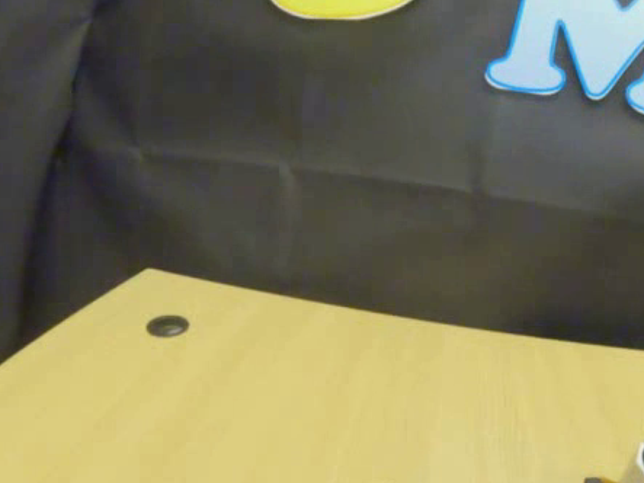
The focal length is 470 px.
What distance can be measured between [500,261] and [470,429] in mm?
417

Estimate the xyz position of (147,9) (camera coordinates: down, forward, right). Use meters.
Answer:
(-0.602, 0.919, -0.468)

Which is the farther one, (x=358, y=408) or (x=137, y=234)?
(x=137, y=234)

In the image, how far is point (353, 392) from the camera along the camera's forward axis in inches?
19.71

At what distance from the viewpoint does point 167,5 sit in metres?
0.897

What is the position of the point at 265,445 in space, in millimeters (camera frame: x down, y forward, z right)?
(213, 407, -68)

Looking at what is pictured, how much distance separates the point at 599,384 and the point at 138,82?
1.114 meters

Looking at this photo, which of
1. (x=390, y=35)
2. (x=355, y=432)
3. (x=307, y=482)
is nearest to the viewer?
(x=307, y=482)

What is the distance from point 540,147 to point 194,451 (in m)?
0.696

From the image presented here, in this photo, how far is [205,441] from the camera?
0.413 meters

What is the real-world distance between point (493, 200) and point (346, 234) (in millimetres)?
274

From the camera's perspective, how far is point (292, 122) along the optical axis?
0.846m

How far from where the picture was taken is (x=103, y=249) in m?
1.111

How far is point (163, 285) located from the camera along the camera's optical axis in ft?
2.555

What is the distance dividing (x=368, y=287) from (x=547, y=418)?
1.555 feet

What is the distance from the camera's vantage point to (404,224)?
81.2cm

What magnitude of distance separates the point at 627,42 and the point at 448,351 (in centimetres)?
64.4

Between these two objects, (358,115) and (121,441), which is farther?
(358,115)

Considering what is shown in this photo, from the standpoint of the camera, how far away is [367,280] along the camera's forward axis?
33.98 inches

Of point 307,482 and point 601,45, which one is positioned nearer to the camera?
point 307,482

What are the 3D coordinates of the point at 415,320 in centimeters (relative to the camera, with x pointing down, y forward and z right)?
(13.5, 67.8, 13.7)

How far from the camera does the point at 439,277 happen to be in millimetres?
809

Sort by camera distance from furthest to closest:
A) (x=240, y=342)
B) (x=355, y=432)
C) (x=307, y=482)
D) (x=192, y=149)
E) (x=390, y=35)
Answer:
1. (x=192, y=149)
2. (x=390, y=35)
3. (x=240, y=342)
4. (x=355, y=432)
5. (x=307, y=482)
